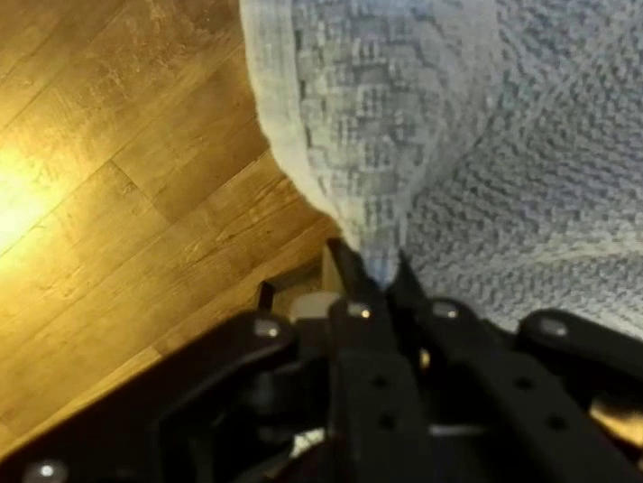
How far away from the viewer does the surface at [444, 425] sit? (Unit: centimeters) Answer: About 10.6 cm
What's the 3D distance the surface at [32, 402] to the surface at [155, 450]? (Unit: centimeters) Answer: About 113.0 cm
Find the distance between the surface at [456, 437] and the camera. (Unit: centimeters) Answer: About 9.9 cm
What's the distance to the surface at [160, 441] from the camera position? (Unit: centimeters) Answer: About 9.3 cm
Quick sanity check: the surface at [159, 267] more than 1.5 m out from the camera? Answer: No
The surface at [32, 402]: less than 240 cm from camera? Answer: Yes
